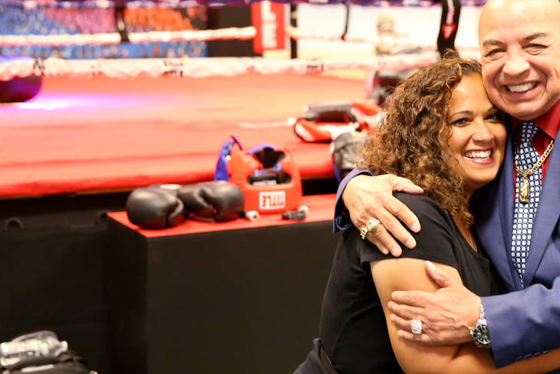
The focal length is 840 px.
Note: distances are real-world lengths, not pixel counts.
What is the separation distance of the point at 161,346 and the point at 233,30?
3.64 m

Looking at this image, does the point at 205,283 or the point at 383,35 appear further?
the point at 383,35

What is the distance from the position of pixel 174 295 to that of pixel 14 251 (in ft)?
1.93

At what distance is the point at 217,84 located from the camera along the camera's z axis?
6493 mm

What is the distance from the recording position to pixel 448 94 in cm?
150

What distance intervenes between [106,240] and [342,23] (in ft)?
24.4

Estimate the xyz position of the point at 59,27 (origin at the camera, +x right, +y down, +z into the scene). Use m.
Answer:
(-1.99, -1.44, 7.67)

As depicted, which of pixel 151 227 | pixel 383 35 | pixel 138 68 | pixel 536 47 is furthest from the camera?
pixel 383 35

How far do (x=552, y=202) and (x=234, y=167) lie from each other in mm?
1277

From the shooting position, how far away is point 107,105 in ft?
16.7

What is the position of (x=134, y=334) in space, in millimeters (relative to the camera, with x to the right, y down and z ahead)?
(-413, 419, 2409)

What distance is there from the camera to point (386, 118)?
159cm

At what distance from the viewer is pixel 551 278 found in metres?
1.39

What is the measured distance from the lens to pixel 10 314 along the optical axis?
8.47ft

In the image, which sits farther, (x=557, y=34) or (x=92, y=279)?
(x=92, y=279)

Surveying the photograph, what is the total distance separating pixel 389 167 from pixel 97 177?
1.31 metres

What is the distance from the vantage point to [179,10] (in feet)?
25.7

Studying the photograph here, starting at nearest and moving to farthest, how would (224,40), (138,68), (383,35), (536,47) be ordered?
1. (536,47)
2. (138,68)
3. (383,35)
4. (224,40)

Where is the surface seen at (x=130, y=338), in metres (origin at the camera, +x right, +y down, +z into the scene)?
(-0.43, 0.44, 2.45)

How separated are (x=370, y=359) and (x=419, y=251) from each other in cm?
24

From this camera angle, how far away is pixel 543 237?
1.40 meters

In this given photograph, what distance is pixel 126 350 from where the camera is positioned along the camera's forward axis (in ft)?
8.22

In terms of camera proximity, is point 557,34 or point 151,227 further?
point 151,227
